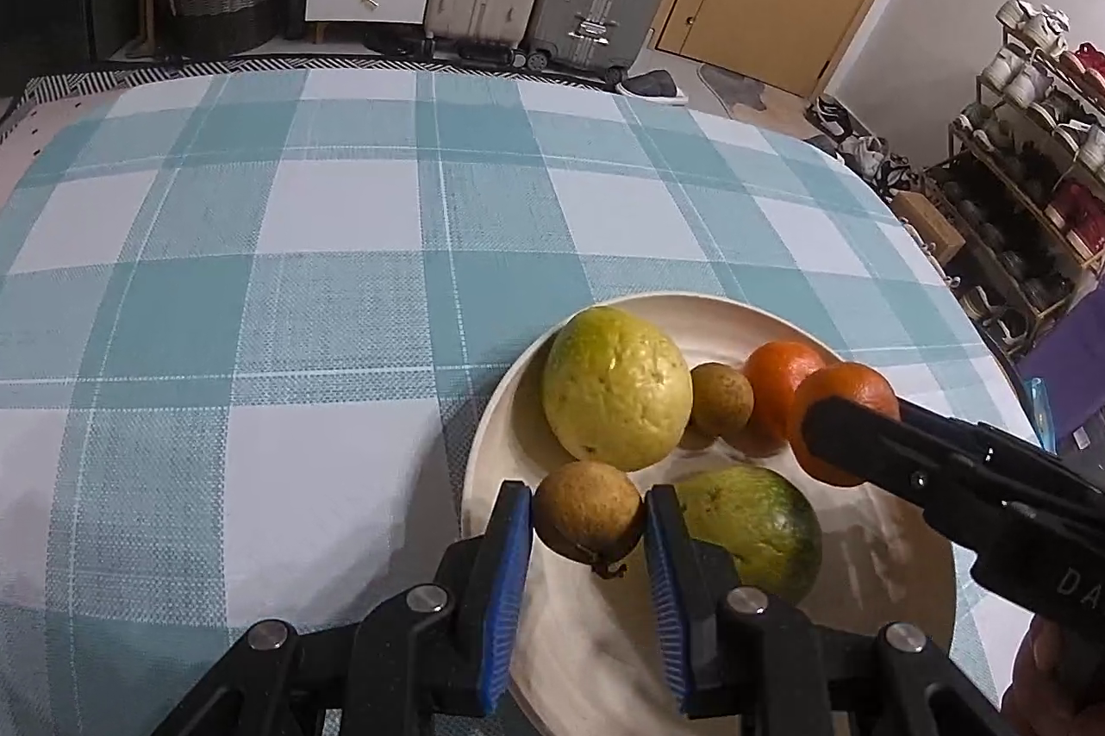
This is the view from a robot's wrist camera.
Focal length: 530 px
Not the pixel distance, the real one: how far is the round brown fruit located at (588, 512) from the cream round plate located at (602, 700), in centimeters? about 8.0 centimetres
Tell me the width of the round brown fruit in the real world. (Unit: centimeters) about 2.6 centimetres
I'd like to know which is nearer the camera: the round brown fruit or the cream round plate. the round brown fruit
